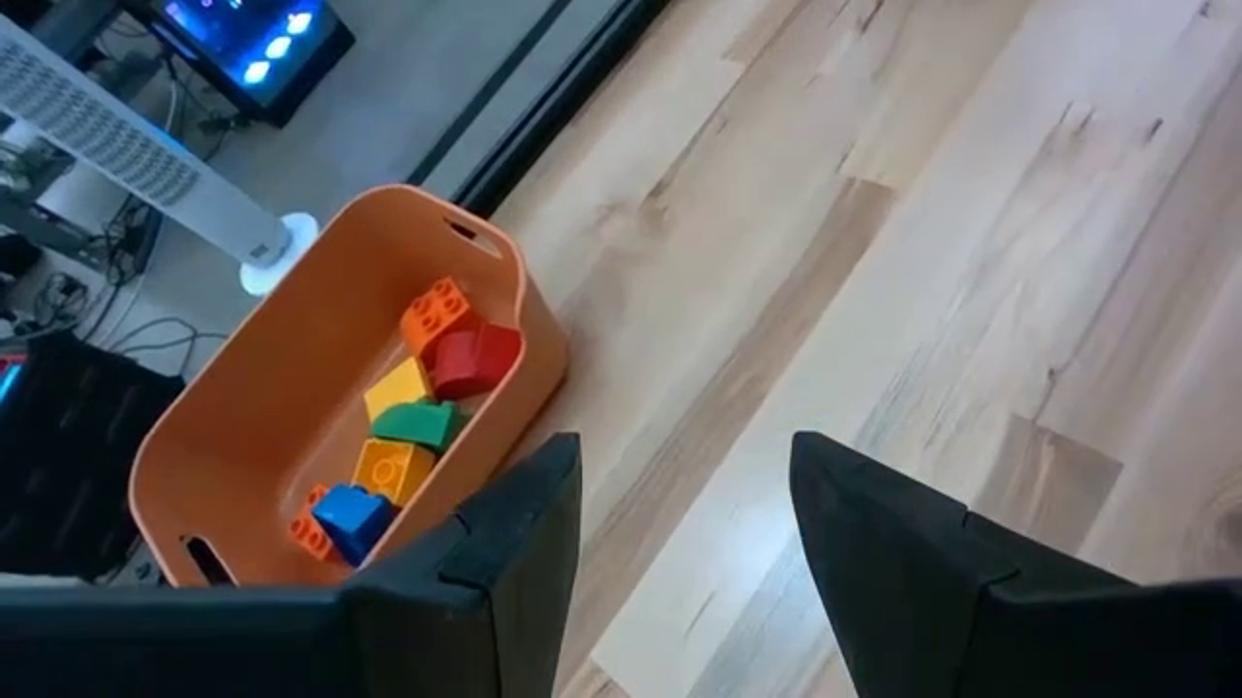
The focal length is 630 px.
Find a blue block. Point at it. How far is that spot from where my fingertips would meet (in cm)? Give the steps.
Where the fingertips would meet: at (685, 464), depth: about 11.0 cm
Blue block: at (356, 514), depth: about 29.6 cm
Forward = object depth - fingertip depth = 29.6 - 11.0 = 18.6 cm
Right of the fingertips: about -13.8 cm
Down from the fingertips: about 5.7 cm
Total distance = sqrt(forward^2 + right^2 + down^2) = sqrt(18.6^2 + (-13.8)^2 + 5.7^2) = 23.9 cm
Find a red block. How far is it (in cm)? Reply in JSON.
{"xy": [476, 351], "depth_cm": 33.5}
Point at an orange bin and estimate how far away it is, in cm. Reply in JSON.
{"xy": [261, 433], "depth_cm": 35.3}
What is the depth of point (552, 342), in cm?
31.5
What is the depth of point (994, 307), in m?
0.278
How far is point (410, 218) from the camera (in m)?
0.345
